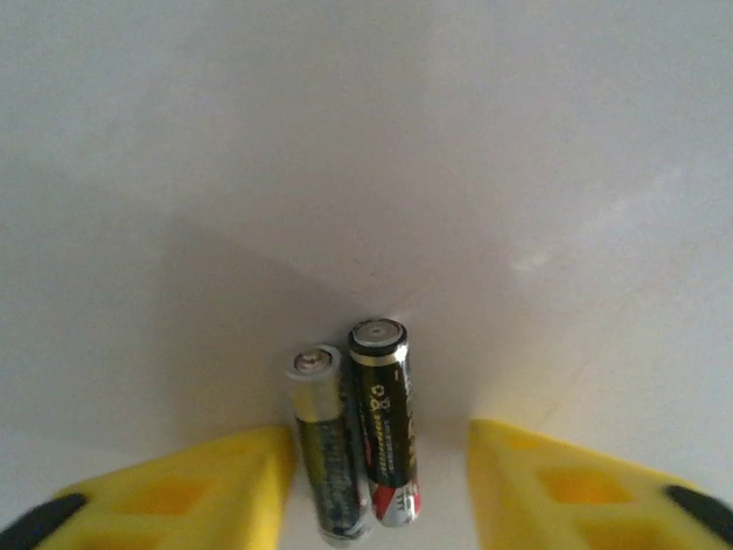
The estimated depth of the paler battery @ [323, 448] from the camera is 3.2 in.
The z-distance from the camera to the spot at pixel [377, 324] is 3.1 in.
The distance from the spot at pixel [551, 227] to the spot at pixel [609, 284] is 0.7 in.
Measured from the camera, the spot at pixel [440, 336] is 3.3 in away.
The paler battery @ [323, 448] and the spot at pixel [377, 324] sit about 1.0 in from each other.
Along the camera's viewing axis, the spot at pixel [670, 484] is 2.6 in out.
